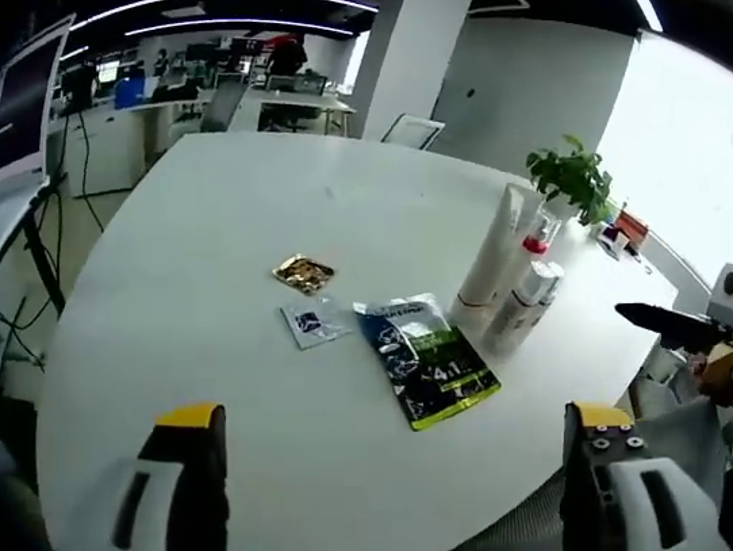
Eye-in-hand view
Find the depth of the red-collared pump bottle at pixel (534, 244). In centimeters, please.
=> Approximately 29.6 centimeters
Depth of the white round table at pixel (203, 266) from the viewer in centimeters?
=> Approximately 33.8 centimeters
Report the depth value at the dark green packet at pixel (430, 358). In centimeters, please.
=> Approximately 29.4 centimeters
So how far is the red-collared pump bottle at pixel (534, 244) from pixel (364, 397) in centimeters?
=> Approximately 25.6 centimeters
camera-to-gold sachet at pixel (304, 272) minus camera-to-white tube at pixel (490, 260) in centimeters?
=> Approximately 7.3 centimeters
Estimate depth: the potted plant at pixel (574, 182). In centimeters, please.
=> Approximately 77.3 centimeters
How far is pixel (231, 237) from me, looking through this camera in centimeters?
=> Approximately 39.8 centimeters
How much distance separates the camera from pixel (529, 370) in centimeters?
=> Approximately 30.7 centimeters
